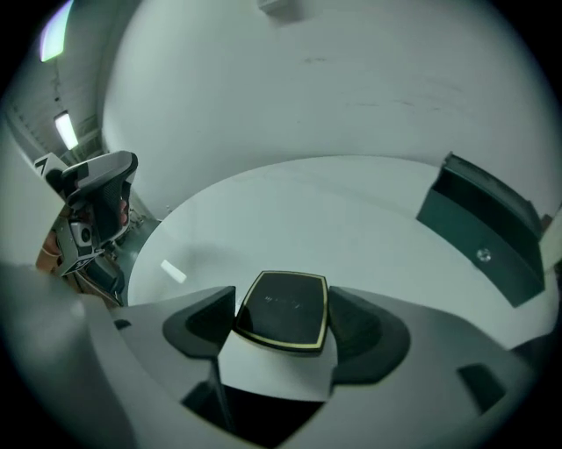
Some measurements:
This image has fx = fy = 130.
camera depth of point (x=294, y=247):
178 mm.
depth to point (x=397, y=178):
246 mm.
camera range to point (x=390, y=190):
221 mm.
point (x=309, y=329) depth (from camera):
66 mm.
